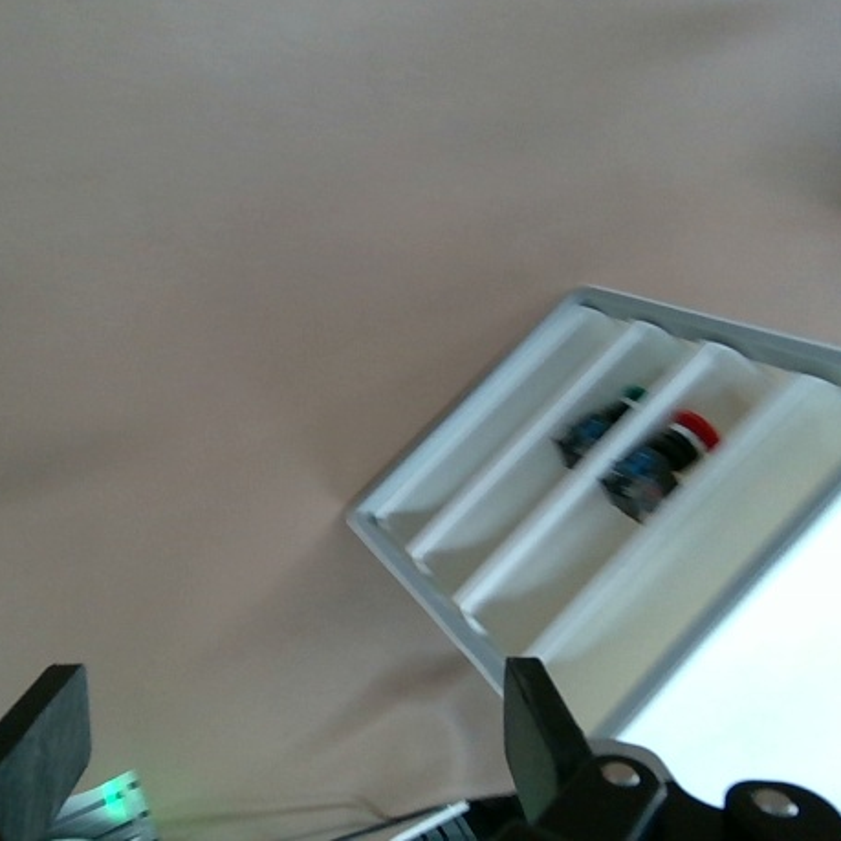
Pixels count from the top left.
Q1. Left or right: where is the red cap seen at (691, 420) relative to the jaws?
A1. right

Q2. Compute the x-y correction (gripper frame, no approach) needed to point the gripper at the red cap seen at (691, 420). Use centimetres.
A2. 23.9 to the right, 2.8 up

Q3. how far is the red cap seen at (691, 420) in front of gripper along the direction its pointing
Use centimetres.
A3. 30.7

